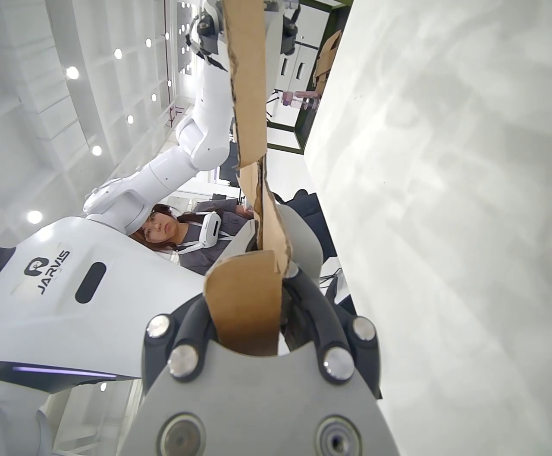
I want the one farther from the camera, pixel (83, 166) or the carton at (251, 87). Pixel (83, 166)
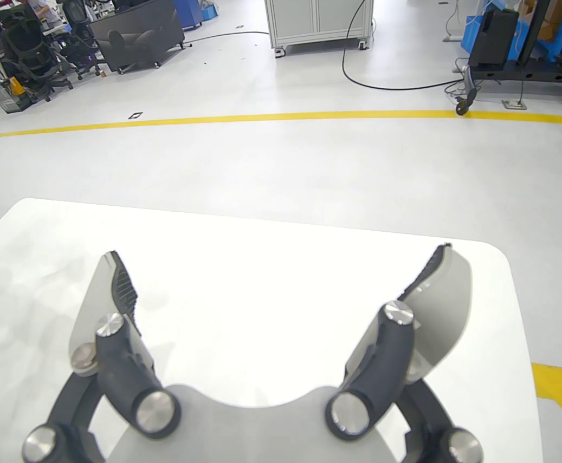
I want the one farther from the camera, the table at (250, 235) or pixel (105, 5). Pixel (105, 5)
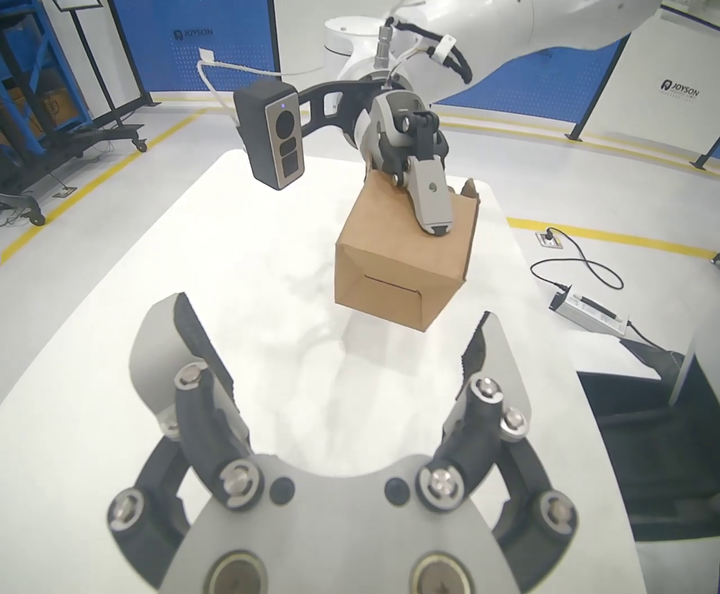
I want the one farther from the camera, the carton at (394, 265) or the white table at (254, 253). The white table
